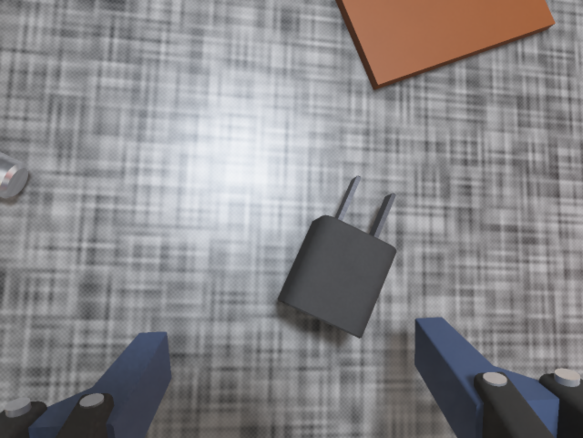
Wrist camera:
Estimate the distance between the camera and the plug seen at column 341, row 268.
About 12.8 cm
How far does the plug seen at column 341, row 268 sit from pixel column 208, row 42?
About 9.0 cm
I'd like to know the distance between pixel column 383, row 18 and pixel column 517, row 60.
About 5.7 cm
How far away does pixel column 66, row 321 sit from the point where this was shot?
About 13.6 cm
